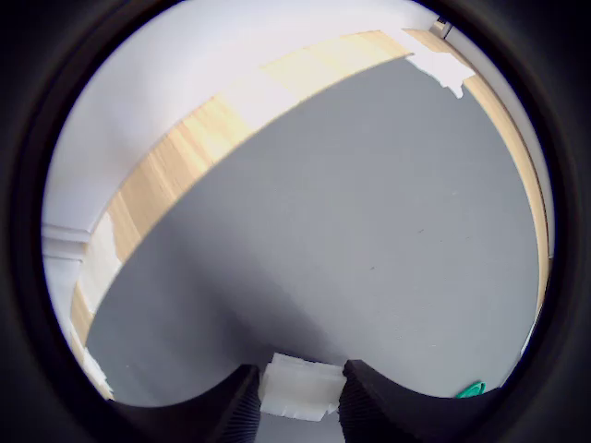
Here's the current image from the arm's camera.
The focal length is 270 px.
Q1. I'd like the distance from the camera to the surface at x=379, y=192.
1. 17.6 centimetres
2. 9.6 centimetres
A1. 2

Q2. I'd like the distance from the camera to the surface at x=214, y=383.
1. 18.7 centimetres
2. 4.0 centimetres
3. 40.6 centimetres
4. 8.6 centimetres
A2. 4

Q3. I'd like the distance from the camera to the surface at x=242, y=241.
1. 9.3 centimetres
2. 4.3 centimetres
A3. 1

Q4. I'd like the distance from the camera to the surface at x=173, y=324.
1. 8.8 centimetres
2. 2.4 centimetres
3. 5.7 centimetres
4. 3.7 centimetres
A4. 1

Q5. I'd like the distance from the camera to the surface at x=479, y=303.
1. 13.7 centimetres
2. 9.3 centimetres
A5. 2

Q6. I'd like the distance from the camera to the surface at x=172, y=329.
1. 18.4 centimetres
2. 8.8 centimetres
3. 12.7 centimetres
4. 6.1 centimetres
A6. 2

